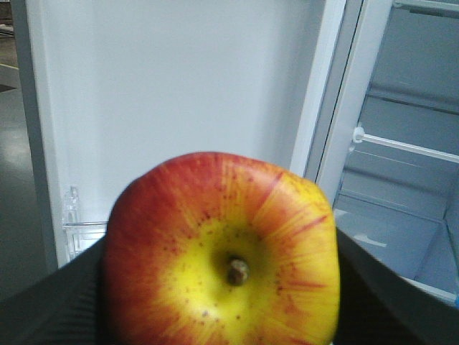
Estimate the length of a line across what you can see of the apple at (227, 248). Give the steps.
Real size ~ 5.8 cm
Edges: (104, 248), (336, 248)
Size in pixels = 336 - 104 = 232 px
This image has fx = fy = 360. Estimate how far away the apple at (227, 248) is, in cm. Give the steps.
Depth = focal length * real size / size in pixels = 360 * 5.8 / 232 = 9.0 cm
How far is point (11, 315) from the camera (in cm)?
6.4
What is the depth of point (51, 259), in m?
0.49
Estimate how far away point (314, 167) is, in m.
0.50
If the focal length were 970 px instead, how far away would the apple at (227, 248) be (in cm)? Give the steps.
Depth = focal length * real size / size in pixels = 970 * 5.8 / 232 = 24.2 cm
